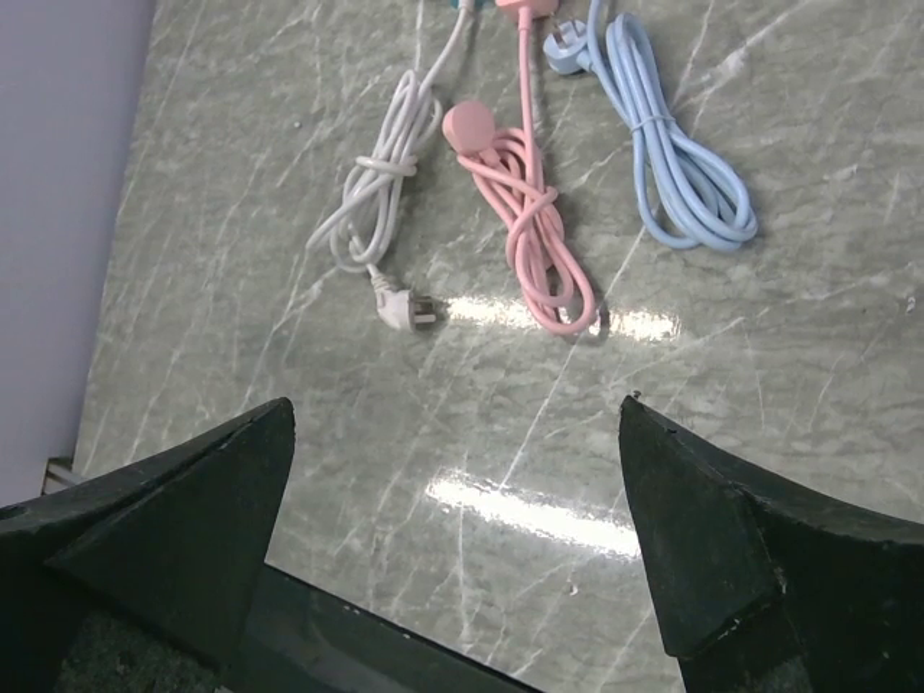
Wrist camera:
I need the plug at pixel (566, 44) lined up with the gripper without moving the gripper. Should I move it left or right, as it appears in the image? left
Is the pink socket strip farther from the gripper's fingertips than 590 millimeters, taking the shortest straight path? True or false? false
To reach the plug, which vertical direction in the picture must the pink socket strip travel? up
